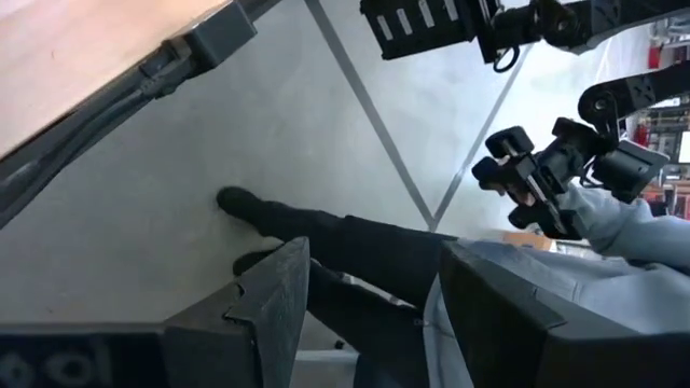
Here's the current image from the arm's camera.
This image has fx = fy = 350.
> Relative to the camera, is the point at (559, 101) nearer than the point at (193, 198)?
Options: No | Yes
No
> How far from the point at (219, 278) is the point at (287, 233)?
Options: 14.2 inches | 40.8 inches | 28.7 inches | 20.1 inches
14.2 inches
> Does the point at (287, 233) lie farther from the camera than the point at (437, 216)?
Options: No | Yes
No
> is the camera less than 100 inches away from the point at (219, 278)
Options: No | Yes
Yes
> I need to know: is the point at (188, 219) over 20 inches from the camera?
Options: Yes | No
Yes
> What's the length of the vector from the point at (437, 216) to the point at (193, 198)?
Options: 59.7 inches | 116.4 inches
59.7 inches
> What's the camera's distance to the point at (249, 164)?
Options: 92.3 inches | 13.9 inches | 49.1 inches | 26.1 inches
49.1 inches
